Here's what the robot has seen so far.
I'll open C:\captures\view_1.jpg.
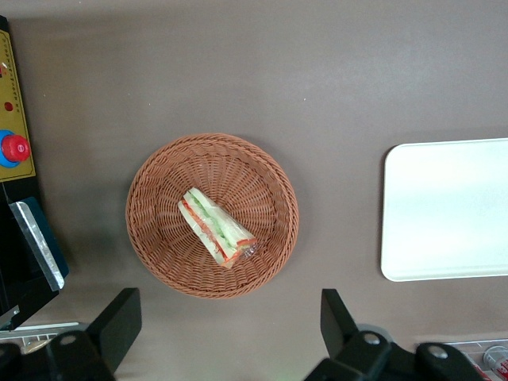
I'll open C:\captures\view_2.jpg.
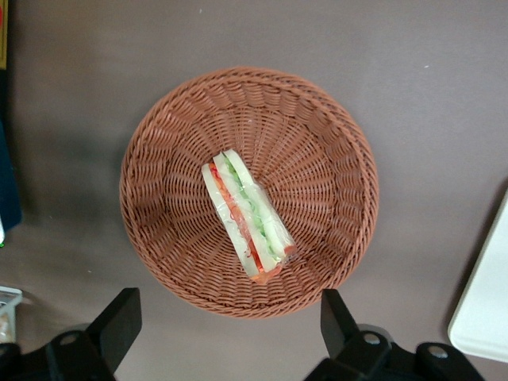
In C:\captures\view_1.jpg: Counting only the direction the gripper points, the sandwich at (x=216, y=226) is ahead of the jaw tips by 12.4 inches.
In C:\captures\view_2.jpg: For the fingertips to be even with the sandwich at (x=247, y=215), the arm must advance 6.0 inches.
